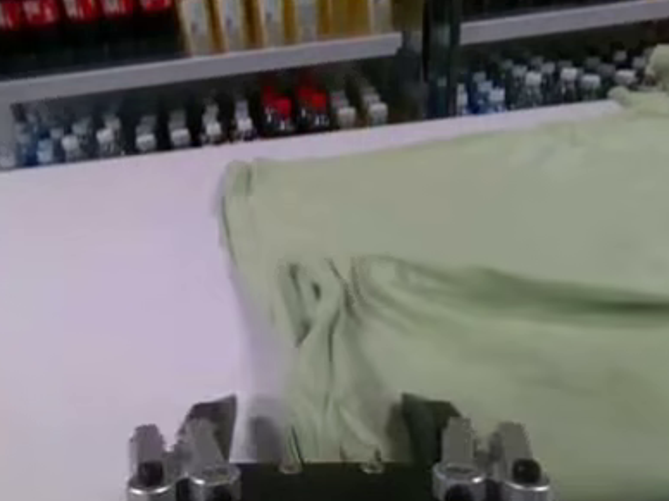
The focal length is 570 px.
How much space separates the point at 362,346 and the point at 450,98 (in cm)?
100.1

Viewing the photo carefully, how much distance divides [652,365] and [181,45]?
108.7 cm

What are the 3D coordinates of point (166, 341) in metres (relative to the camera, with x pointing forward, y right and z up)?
(0.290, -0.088, -0.048)

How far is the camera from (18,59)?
108.1cm

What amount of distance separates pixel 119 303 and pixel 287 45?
958 millimetres

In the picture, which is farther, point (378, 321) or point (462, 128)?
point (462, 128)

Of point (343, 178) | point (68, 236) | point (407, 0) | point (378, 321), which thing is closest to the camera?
point (378, 321)

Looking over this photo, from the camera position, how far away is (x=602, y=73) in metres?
1.386

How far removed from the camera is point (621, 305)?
0.979 ft

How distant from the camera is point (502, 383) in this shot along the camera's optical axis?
262 millimetres

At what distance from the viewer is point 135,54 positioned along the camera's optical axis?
3.692 feet

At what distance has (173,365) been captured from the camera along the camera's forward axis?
274mm

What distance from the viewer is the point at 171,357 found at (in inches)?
11.03

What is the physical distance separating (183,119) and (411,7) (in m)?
0.539

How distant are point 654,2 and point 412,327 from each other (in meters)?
1.275

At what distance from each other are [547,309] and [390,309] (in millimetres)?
79

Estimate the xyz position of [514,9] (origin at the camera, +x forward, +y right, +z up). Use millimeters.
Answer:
(1238, 372, 501)

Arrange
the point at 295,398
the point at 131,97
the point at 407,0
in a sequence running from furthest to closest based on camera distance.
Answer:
1. the point at 131,97
2. the point at 407,0
3. the point at 295,398

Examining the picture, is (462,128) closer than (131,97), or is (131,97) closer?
(462,128)

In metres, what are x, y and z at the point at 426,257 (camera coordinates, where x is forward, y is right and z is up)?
(0.340, 0.053, -0.004)

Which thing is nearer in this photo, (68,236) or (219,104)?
(68,236)

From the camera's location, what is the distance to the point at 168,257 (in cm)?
35.7

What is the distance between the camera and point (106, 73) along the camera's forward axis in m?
1.091
